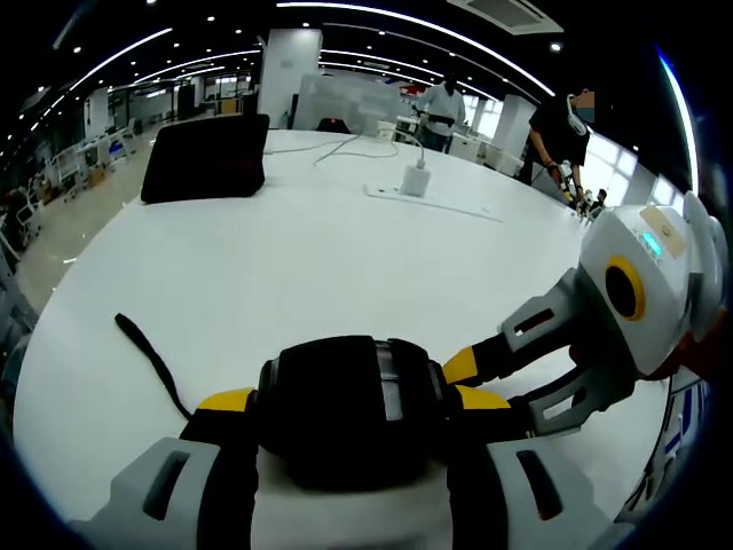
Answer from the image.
Pick the farther one: the point at (x=383, y=376) or the white table located at (x=343, y=262). The white table located at (x=343, y=262).
Pick the farther one: the point at (x=351, y=155) or the point at (x=369, y=242). The point at (x=351, y=155).
Pick the farther one: the point at (x=452, y=328) or the point at (x=443, y=143). The point at (x=443, y=143).
Pick the farther one: the point at (x=227, y=91) or the point at (x=490, y=187). The point at (x=227, y=91).
